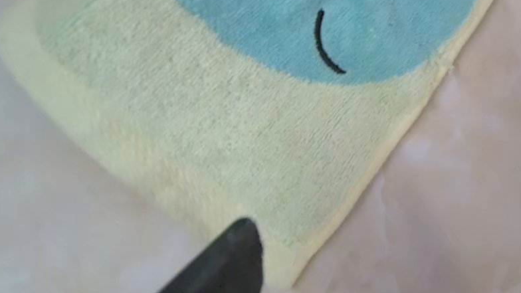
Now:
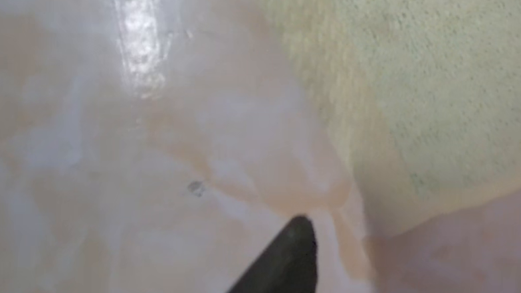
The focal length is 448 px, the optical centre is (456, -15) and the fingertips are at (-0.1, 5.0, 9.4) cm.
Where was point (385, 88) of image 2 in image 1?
[237, 193]
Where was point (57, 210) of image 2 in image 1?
out of view
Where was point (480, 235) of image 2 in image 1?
[351, 257]
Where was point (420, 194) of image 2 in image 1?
[294, 249]
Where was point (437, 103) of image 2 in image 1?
[274, 182]
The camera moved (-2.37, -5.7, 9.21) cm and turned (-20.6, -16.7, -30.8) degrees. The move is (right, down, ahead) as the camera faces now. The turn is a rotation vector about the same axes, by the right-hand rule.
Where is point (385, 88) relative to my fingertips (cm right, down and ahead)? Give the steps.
In image 1: (237, 193)
Lens distortion: small
With the camera's turn undone = (237, 193) rotated by (20.6, 16.7, 30.8) degrees = (362, -72)
Disparity in y = -72 - 88 = -160 px
Pixels from centre = -72 - (-15) = -57 px
Depth = (focal length × move down - pixels from centre × move ahead) / disparity = (448 × (-5.7) - (-57) × 9.21) / (-160) = (-2553.6 - (-524.97)) / (-160) = -2028.63 / (-160) = 12.7 cm
Right of the camera ≈ -2.0 cm
Down from the camera ≈ 2.7 cm
Offset = (right, down, depth) - fingertips = (-2.0, 2.7, 12.7) - (-0.1, 5.0, 9.4) = (-1.9, -2.3, 3.3) cm
Would the fingertips close on that exact spot? no
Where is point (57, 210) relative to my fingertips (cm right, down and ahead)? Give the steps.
In image 1: out of view, so can't triangulate
Depth ≈ 11.0 cm
Right of the camera ≈ -9.9 cm
Down from the camera ≈ 5.2 cm
Offset = (right, down, depth) - fingertips = (-9.9, 5.2, 11.0) - (-0.1, 5.0, 9.4) = (-9.8, 0.2, 1.6) cm
Would the fingertips close on that exact spot? no
